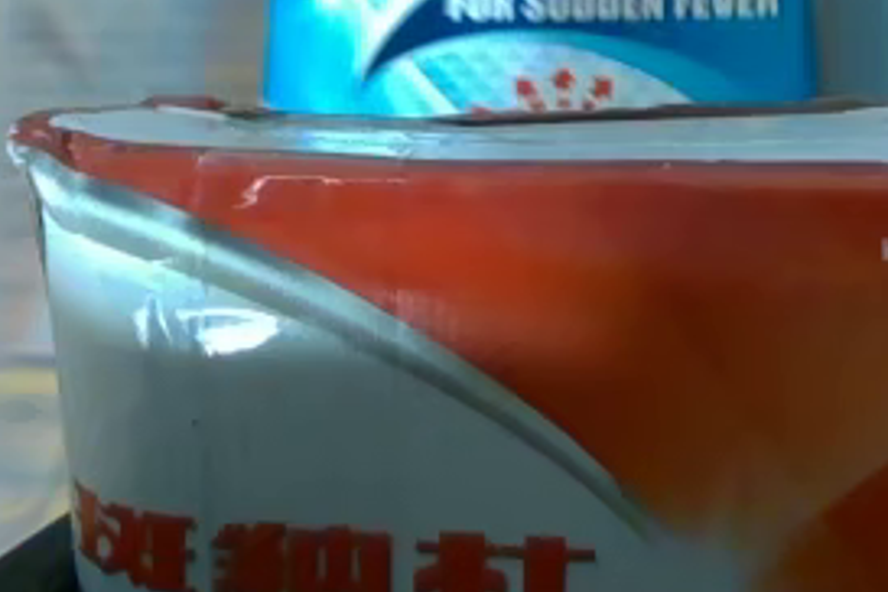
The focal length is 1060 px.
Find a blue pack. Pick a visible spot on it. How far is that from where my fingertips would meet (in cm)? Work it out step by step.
Where the fingertips would meet: pixel (505, 582), depth: about 9.5 cm
Blue pack: pixel (551, 21), depth: about 20.2 cm
Ahead = object depth - fingertip depth = 20.2 - 9.5 = 10.7 cm
Right of the fingertips: about 0.8 cm
Down from the fingertips: about -6.8 cm
Straight-line distance = sqrt(ahead^2 + right^2 + down^2) = sqrt(10.7^2 + 0.8^2 + (-6.8)^2) = 12.7 cm
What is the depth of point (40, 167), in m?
0.070
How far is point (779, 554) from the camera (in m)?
0.069
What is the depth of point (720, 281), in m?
0.067
